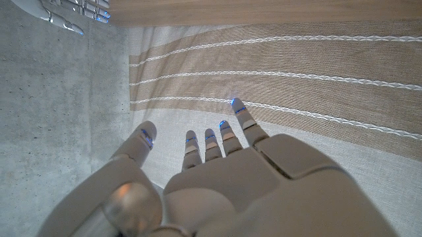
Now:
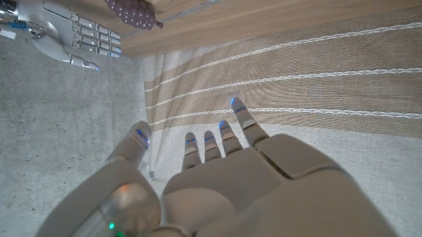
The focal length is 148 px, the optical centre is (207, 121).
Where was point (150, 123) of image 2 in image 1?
[133, 101]
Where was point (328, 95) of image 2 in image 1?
[312, 98]
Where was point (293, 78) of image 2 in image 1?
[282, 75]
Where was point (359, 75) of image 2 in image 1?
[344, 82]
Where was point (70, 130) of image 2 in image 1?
[38, 97]
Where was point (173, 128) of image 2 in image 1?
[155, 110]
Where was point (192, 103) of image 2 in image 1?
[178, 86]
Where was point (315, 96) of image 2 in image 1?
[300, 97]
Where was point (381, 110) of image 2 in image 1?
[358, 121]
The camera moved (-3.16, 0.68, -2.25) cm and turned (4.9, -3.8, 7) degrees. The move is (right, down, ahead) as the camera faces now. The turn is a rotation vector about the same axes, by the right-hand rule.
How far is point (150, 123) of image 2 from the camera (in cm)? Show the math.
Same point in image 1: (133, 101)
Lens distortion: small
Corrected for the turn = (133, 101) rotated by (-4.9, 3.8, -7) degrees = (144, 122)
Disparity in x = 144 - 150 = -6 px, too small to triangulate
Estimated depth ≈ 100.0 cm
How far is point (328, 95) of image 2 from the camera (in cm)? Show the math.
Same point in image 1: (312, 98)
Lens distortion: small
Corrected for the turn = (312, 98) rotated by (-4.9, 3.8, -7) degrees = (323, 96)
Disparity in x = 323 - 328 = -5 px, too small to triangulate
Estimated depth ≈ 47.3 cm
